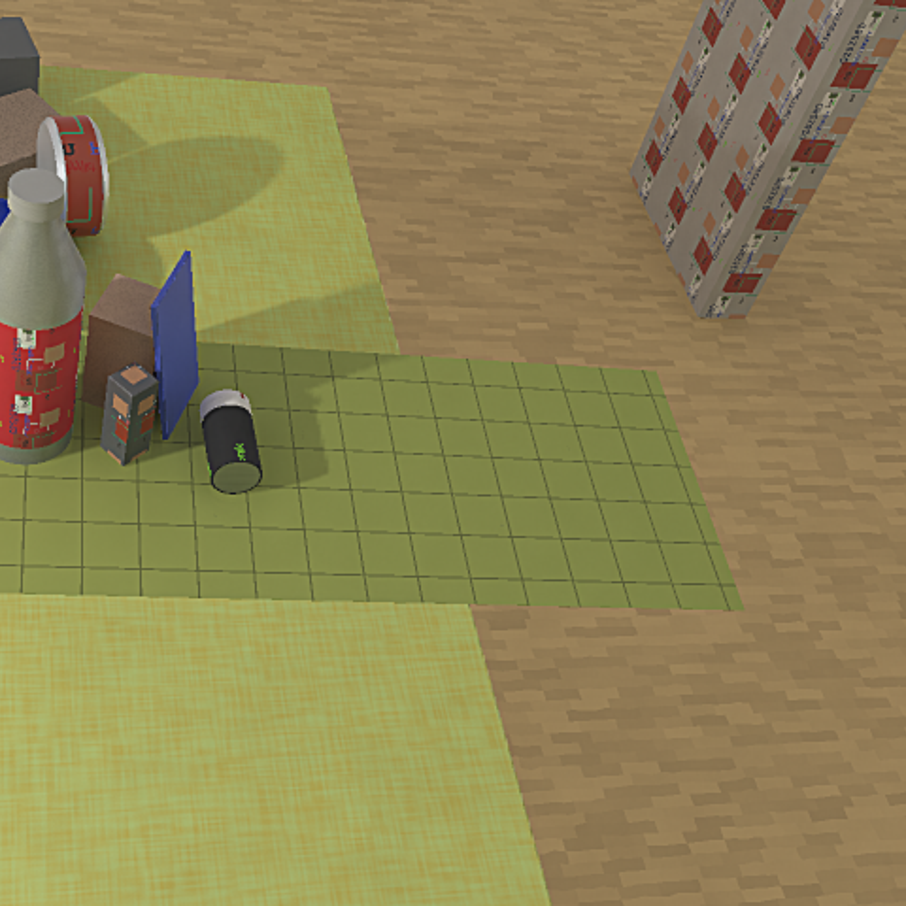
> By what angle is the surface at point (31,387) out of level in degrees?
90
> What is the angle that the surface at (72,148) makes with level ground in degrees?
24
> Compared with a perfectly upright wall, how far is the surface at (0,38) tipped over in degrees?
90
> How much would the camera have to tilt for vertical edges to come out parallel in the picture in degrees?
45
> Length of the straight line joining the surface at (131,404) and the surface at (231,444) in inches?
2.7
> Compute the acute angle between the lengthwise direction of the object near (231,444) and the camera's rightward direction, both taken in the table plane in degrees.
76
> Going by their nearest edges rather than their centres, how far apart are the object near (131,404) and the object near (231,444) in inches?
1.3
